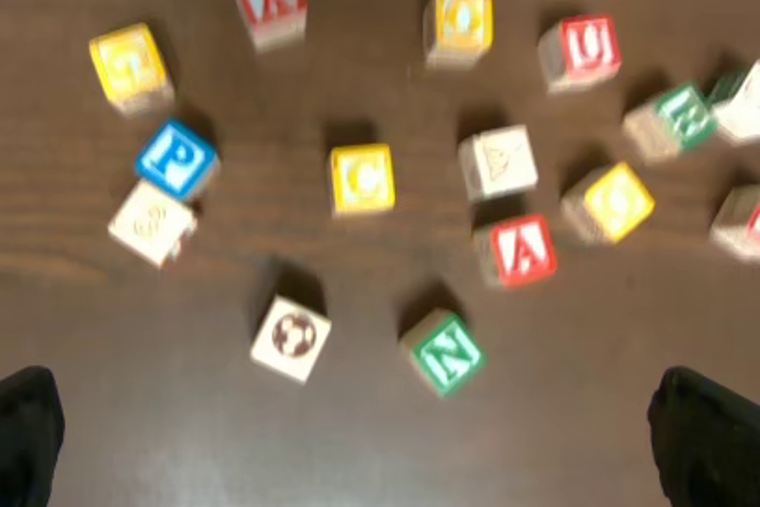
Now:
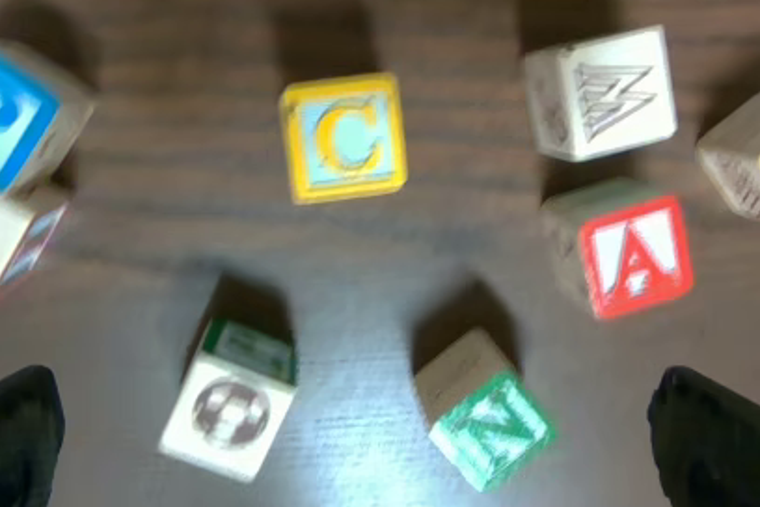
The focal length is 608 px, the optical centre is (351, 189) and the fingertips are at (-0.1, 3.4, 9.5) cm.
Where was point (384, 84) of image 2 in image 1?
[383, 149]
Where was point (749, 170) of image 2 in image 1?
[584, 207]
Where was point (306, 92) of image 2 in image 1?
[343, 151]
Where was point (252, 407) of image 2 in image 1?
[306, 332]
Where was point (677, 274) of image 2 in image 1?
[546, 260]
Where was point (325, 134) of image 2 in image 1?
[353, 174]
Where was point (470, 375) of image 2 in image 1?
[433, 324]
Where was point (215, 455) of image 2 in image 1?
[283, 364]
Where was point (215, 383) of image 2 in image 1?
[286, 315]
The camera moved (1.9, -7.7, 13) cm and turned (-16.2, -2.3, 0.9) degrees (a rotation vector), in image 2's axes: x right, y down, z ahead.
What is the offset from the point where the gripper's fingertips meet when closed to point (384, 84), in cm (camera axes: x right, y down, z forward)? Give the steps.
Match in image 1: (383, 149)
Lens distortion: small
Corrected for the turn = (383, 149) rotated by (16.2, 2.3, -0.9) degrees = (408, -33)
Disparity in y = -33 − 84 = -117 px
Pixels from centre = -33 − 189 = -222 px
Depth = (focal length × move down − pixels from centre × move ahead) ÷ disparity = (608 × (-7.7) − (-222) × 13) ÷ (-117) = (-4681.6 − (-2886)) ÷ (-117) = -1795.6 ÷ (-117) = 15.3 cm
Right of the camera = (x − centre x) × depth ÷ focal length = (384 − 351) × 15.3 ÷ 608 = 0.8 cm
Down from the camera = (y − centre y) × depth ÷ focal length = (84 − 189) × 15.3 ÷ 608 = -2.6 cm
Offset = (right, down, depth) − fingertips = (0.8, -2.6, 15.3) − (-0.1, 3.4, 9.5) = (0.9, -6.0, 5.8) cm
Between the fingers? no
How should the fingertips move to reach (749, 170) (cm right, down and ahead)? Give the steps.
Match in image 1: (584, 207)
Lens distortion: small
Corrected for the turn = (584, 207) rotated by (16.2, 2.3, -0.9) degrees = (620, 26)
Disparity in y = 26 − 170 = -144 px
Pixels from centre = 26 − 189 = -163 px
Depth = (focal length × move down − pixels from centre × move ahead) ÷ disparity = (608 × (-7.7) − (-163) × 13) ÷ (-144) = (-4681.6 − (-2119)) ÷ (-144) = -2562.6 ÷ (-144) = 17.8 cm
Right of the camera ≈ 11.8 cm
Down from the camera ≈ -0.6 cm
Offset = (right, down, depth) − fingertips = (11.8, -0.6, 17.8) − (-0.1, 3.4, 9.5) = (11.9, -4.0, 8.3) cm
Between the fingers? no
